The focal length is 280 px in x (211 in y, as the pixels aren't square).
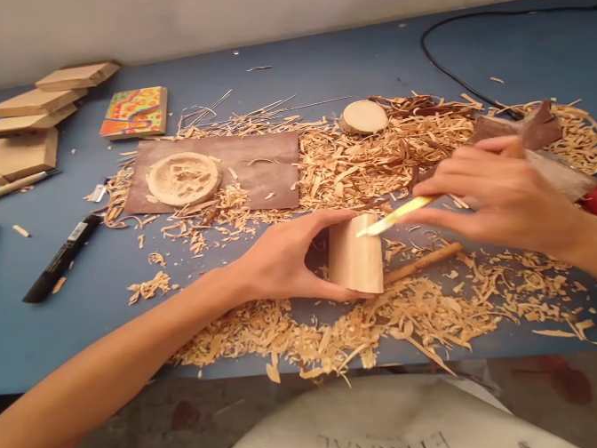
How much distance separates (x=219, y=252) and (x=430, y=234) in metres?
0.236

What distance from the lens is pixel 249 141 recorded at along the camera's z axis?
1.168ft

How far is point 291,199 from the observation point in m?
0.329

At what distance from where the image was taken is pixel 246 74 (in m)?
0.404

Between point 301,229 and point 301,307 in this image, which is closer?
point 301,229

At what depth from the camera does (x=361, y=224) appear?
0.796 ft

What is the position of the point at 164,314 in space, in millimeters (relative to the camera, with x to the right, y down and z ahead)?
(-119, 105, 267)

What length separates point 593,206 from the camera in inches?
10.51

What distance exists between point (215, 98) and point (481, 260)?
17.53 inches

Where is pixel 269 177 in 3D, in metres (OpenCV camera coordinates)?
(-0.035, -0.076, 0.340)

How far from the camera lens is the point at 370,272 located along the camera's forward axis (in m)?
0.229

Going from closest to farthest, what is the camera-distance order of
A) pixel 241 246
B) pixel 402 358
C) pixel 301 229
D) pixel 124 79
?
pixel 301 229 → pixel 402 358 → pixel 241 246 → pixel 124 79

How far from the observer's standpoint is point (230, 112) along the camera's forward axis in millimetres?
387

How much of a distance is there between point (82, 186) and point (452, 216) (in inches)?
18.16

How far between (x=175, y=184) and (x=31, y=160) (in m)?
0.228

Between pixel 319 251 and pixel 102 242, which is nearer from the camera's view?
pixel 319 251

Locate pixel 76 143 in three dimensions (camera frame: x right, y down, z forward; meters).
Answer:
(-0.332, -0.162, 0.412)

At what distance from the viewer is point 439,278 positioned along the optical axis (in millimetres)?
290

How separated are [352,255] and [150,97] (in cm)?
41.7

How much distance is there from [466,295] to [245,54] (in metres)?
0.544

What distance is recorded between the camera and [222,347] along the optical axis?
0.303 meters

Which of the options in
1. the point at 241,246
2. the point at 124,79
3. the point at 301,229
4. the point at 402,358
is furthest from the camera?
the point at 124,79

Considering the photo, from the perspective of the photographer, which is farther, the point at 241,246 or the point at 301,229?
the point at 241,246
